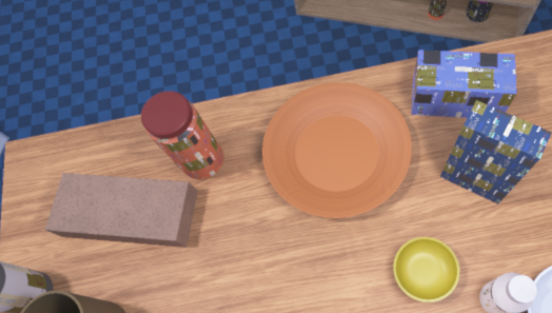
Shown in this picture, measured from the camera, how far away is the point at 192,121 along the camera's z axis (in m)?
0.59

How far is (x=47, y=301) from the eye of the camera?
56.8cm

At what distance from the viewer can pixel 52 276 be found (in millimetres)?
676

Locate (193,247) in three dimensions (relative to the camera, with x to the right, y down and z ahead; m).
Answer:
(-0.118, 0.131, 0.658)

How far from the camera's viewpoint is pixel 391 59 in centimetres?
171.3

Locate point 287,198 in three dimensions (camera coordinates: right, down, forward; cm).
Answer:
(1.7, 6.0, 63.8)

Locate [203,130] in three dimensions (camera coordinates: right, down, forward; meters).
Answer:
(-0.094, -0.034, 0.618)

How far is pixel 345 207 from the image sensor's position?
62.6cm

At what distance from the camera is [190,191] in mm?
663

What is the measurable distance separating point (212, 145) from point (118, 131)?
0.20m

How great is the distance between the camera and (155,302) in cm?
63.4

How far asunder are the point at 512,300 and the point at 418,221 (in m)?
0.17

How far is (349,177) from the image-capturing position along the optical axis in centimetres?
65.7

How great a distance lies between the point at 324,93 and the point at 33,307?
48.0 cm

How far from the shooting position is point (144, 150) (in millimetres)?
738

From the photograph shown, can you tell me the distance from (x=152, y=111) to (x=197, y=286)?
245mm
